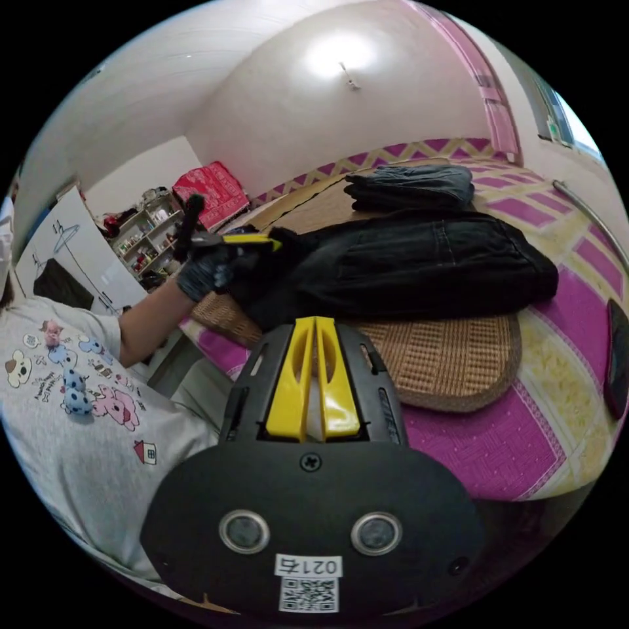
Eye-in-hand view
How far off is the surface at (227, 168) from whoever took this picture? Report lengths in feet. 7.8 feet
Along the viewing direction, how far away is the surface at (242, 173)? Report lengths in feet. 7.8 feet
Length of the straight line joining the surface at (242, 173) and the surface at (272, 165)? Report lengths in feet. 2.2 feet
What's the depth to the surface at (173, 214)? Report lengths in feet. 7.3 feet
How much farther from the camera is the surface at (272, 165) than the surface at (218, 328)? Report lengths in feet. 5.5 feet
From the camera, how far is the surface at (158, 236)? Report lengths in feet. 7.2 feet
